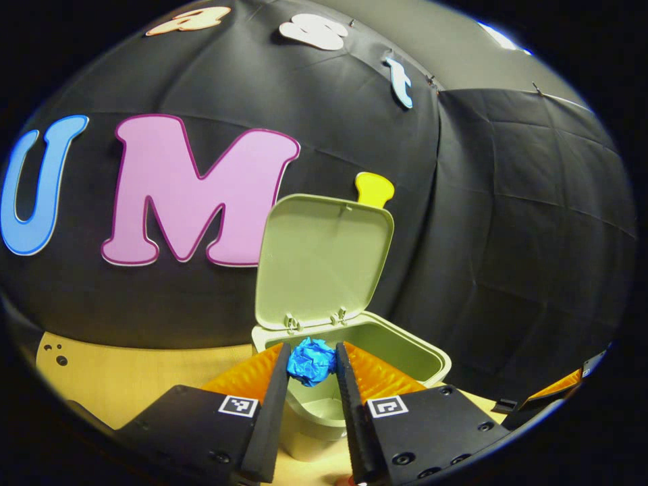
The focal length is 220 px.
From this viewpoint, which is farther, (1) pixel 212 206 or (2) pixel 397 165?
(2) pixel 397 165

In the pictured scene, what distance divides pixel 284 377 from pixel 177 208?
0.337 metres

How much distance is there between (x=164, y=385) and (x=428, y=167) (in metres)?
1.065

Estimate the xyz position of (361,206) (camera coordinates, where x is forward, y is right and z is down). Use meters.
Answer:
(0.257, 0.046, -0.051)

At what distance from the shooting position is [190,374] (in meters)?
0.342

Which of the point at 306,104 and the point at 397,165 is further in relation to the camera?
the point at 397,165

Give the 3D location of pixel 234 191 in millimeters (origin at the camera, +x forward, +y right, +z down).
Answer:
(350, -157, -105)

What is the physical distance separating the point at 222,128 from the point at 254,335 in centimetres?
37.5

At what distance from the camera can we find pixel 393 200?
605mm

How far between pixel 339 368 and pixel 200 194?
35.0 centimetres

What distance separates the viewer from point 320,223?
0.794 feet

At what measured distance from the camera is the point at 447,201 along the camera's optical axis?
72.3 centimetres

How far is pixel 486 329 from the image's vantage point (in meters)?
0.576

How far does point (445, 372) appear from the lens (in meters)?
0.171

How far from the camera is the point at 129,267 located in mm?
268

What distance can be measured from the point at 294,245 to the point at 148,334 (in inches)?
17.02

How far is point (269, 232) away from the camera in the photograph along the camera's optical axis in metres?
0.218

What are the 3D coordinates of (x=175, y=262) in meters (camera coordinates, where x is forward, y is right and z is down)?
(0.323, -0.268, 0.038)

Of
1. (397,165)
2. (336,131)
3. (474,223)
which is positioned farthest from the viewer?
(474,223)

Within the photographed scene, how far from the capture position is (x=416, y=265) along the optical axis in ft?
2.578

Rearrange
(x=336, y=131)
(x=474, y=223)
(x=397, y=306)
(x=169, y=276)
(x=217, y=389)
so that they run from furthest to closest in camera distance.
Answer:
(x=397, y=306) > (x=474, y=223) > (x=336, y=131) > (x=169, y=276) > (x=217, y=389)

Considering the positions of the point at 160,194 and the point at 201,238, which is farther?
the point at 201,238

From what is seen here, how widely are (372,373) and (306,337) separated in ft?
0.665
